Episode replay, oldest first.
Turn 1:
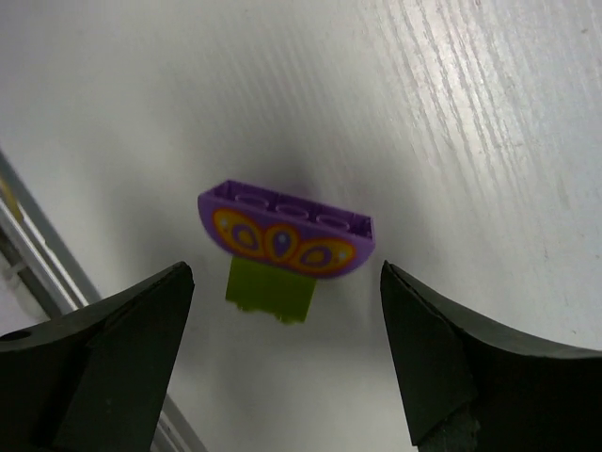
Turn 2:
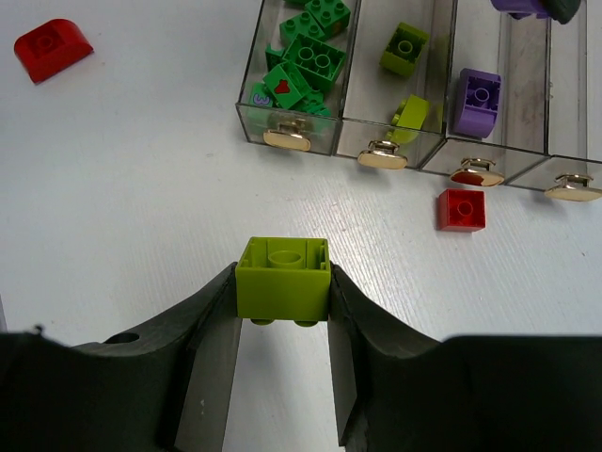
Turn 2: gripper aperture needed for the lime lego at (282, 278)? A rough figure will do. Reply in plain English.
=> The width of the lime lego at (282, 278) is 3 cm.
